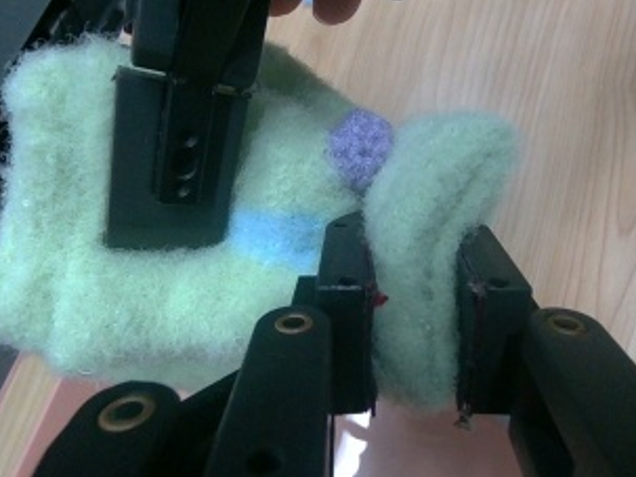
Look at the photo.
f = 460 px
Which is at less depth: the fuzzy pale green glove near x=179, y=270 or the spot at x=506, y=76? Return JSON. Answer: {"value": "fuzzy pale green glove near x=179, y=270"}
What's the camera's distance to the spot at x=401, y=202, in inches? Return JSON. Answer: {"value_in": 3.4}
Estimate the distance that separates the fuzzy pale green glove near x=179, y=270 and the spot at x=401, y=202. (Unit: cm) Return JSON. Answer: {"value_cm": 5.2}
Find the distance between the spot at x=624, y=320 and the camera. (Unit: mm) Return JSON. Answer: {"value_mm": 187}
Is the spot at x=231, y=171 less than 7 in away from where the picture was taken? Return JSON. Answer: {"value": true}
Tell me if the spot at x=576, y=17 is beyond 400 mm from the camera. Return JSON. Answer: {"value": false}
